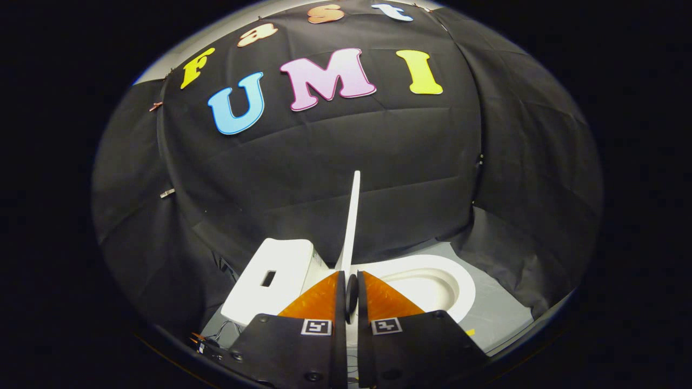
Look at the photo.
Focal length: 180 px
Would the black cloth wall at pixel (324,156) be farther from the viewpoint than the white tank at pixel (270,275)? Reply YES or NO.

YES

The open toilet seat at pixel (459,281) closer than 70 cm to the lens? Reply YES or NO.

YES

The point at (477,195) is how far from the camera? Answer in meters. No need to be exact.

0.87 m

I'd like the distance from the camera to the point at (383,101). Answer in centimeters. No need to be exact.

61 cm

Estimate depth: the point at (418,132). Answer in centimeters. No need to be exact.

67 cm

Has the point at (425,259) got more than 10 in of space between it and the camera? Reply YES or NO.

YES

